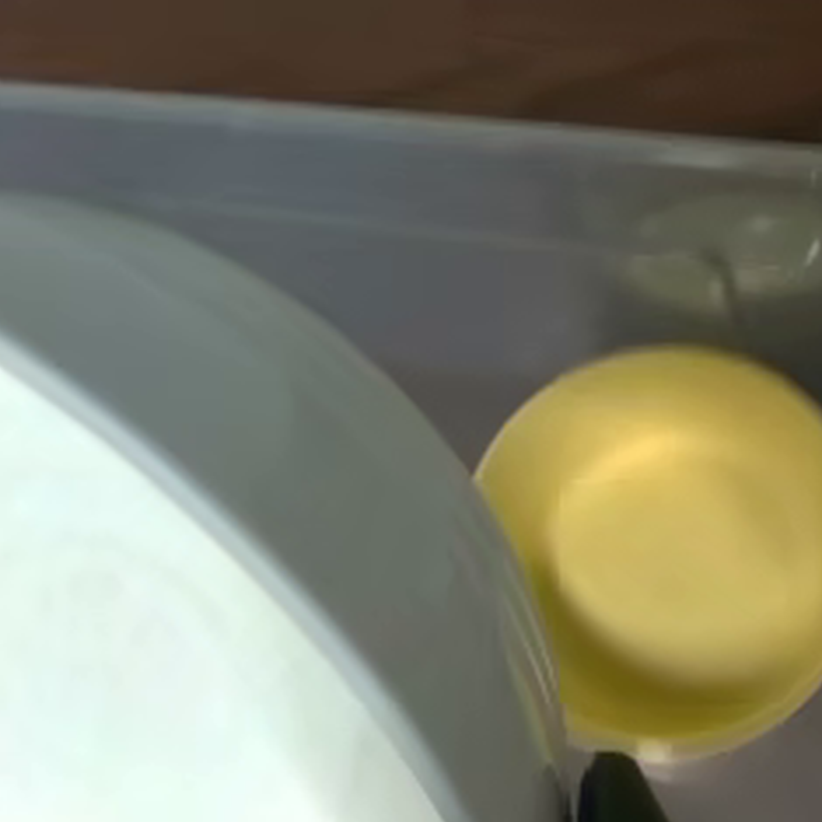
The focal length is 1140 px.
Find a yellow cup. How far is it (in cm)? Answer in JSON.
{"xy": [673, 487], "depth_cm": 33.2}
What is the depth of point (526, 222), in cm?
30.6
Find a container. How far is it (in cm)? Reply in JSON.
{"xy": [369, 208], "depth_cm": 31.4}
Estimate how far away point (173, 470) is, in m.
0.067
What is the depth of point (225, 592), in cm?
11.7
